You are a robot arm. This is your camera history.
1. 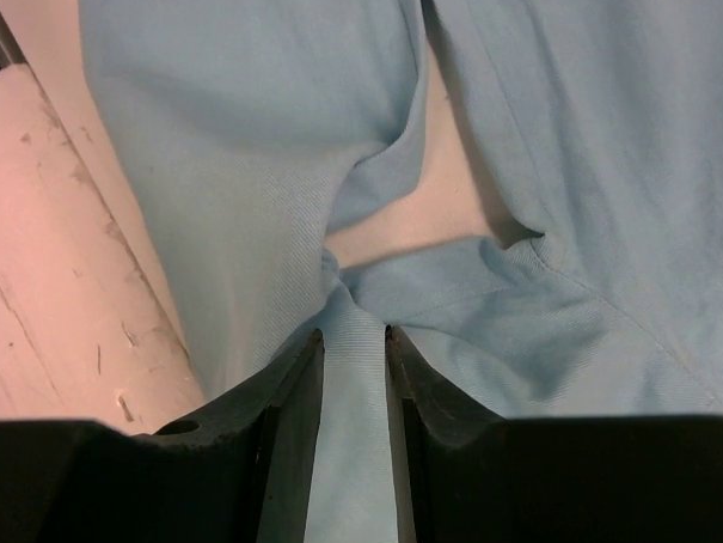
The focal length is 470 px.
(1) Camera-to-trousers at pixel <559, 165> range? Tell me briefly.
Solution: 242 mm.
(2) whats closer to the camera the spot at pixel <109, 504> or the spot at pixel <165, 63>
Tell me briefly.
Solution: The spot at pixel <109, 504> is closer to the camera.
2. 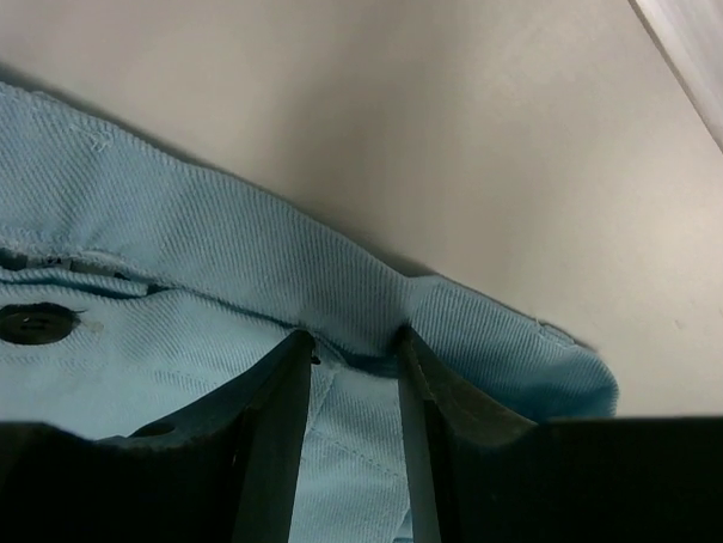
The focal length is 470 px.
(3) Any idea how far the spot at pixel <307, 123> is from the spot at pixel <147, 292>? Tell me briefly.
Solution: The distance is about 70 mm.
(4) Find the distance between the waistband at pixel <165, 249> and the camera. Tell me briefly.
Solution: Estimated at 124 mm.
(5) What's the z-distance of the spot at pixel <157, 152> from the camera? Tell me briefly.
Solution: 108 mm from the camera.
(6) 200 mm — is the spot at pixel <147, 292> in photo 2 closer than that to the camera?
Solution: yes
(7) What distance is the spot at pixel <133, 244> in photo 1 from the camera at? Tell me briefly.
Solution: About 302 mm.
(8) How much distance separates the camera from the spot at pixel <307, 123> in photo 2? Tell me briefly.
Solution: It's 105 mm away.
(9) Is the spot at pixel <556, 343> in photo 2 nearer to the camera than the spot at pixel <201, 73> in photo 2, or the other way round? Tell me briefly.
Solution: The spot at pixel <201, 73> in photo 2, I think.
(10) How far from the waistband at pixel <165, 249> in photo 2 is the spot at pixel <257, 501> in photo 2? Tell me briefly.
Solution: I get 73 mm.
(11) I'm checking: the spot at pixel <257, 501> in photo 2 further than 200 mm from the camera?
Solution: no
